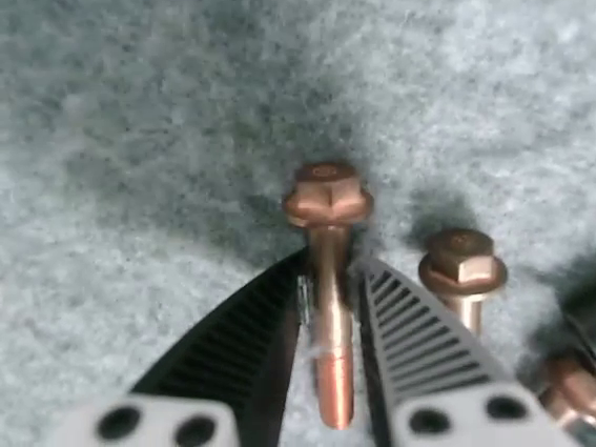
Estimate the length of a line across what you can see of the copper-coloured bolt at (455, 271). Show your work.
Physical size ≈ 1.7 cm
Opposite edges: (425, 256), (495, 291)
Size in the image = √((495 − 425)² + (291 − 256)²) = 78 px
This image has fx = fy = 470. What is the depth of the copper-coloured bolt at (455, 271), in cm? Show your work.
Distance from the camera = focal length × physical size / size in the image = 470 × 1.7 / 78 = 10.2 cm
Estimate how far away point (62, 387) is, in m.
0.130
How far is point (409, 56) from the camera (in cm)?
10.3
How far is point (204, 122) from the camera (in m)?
0.106
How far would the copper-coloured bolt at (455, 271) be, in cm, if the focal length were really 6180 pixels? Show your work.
Distance from the camera = focal length × physical size / size in the image = 6180 × 1.7 / 78 = 134.7 cm
